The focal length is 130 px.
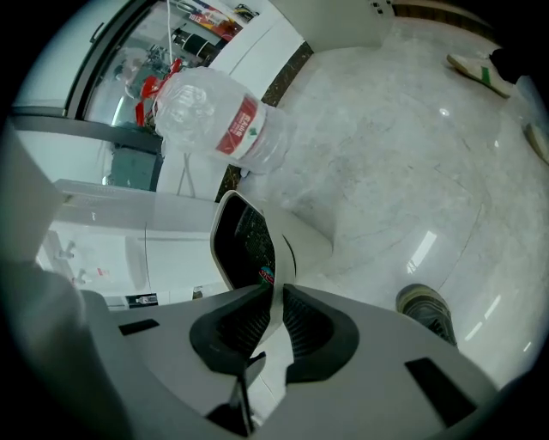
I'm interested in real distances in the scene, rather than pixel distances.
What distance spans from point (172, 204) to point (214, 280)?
0.380m

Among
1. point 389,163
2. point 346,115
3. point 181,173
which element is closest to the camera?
point 389,163

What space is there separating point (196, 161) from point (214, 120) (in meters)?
0.301

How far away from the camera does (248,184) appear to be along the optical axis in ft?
2.087

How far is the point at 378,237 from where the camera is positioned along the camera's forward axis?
272 mm

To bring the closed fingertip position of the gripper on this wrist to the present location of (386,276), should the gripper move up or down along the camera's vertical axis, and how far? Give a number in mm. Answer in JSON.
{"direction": "down", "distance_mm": 90}

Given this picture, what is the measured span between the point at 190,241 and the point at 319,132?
0.575 metres

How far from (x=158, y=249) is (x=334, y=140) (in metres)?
0.644

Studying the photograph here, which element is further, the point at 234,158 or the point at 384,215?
the point at 234,158

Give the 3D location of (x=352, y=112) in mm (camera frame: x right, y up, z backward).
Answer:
(254, 355, -321)

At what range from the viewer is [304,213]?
41.5 centimetres

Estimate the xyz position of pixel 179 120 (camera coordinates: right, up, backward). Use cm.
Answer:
(-25.3, 25.6, -24.1)

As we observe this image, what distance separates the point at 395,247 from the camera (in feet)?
0.797

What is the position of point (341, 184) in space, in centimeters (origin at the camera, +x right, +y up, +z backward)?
(18.8, 9.9, -34.3)

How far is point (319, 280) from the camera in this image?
363 millimetres

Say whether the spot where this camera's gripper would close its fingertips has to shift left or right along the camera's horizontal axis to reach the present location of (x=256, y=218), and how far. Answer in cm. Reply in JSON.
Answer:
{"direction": "left", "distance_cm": 4.7}

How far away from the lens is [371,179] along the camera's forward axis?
290mm

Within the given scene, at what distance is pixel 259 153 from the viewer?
420mm

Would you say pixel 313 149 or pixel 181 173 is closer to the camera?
pixel 313 149

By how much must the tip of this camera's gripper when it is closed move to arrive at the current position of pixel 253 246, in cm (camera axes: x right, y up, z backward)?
(-5.6, -2.2, -24.0)

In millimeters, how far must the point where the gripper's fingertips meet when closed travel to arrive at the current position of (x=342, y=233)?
295

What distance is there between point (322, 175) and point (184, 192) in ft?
1.981

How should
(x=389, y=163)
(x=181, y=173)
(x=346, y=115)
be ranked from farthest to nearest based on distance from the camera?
1. (x=181, y=173)
2. (x=346, y=115)
3. (x=389, y=163)

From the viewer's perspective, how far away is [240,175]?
2.205 feet

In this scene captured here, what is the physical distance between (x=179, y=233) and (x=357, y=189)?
1.714 feet

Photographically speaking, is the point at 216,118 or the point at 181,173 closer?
the point at 216,118

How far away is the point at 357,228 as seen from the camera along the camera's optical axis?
309mm
